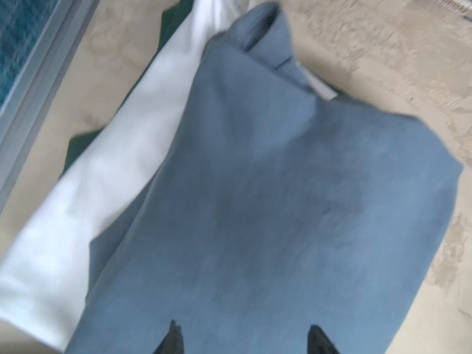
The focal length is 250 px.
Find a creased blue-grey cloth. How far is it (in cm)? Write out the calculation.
Position in the image: (292, 215)
Endpoints: (136, 199), (394, 334)
Size in pixels = sqrt((394 - 136)^2 + (334 - 199)^2) = 291 px
Physical size: about 17.7 cm
Distance from the camera = focal length * physical size / size in pixels = 250 * 17.7 / 291 = 15.2 cm
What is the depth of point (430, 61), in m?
0.287
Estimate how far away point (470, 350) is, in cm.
25.6
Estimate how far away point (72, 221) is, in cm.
16.3
